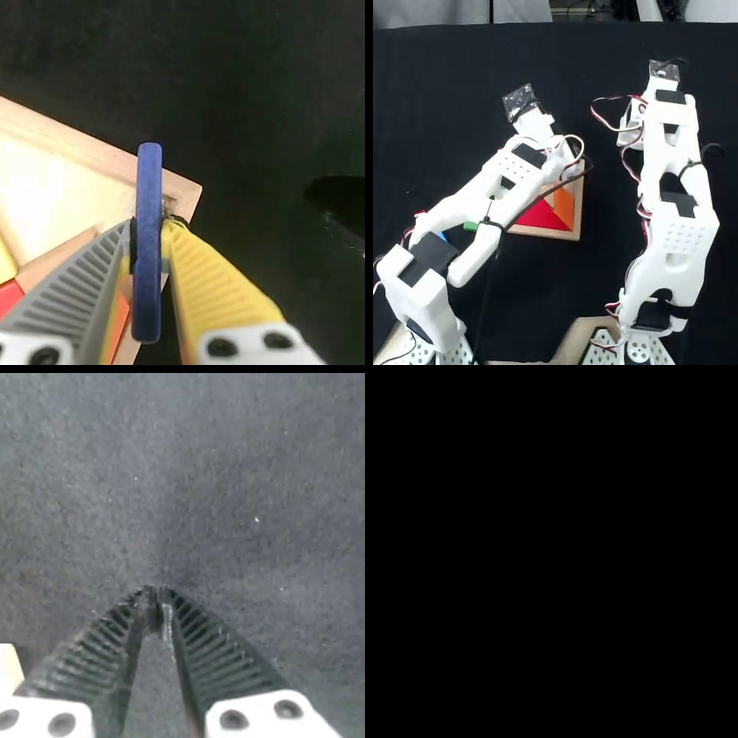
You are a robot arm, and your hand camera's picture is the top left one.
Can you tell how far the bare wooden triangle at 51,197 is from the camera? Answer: 0.128 m.
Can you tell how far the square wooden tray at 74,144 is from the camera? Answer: 0.129 m.
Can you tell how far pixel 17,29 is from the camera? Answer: 0.121 m.
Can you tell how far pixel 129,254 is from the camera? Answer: 0.112 m.
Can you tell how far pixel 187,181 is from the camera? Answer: 0.150 m.
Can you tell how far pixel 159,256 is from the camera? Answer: 0.122 m.
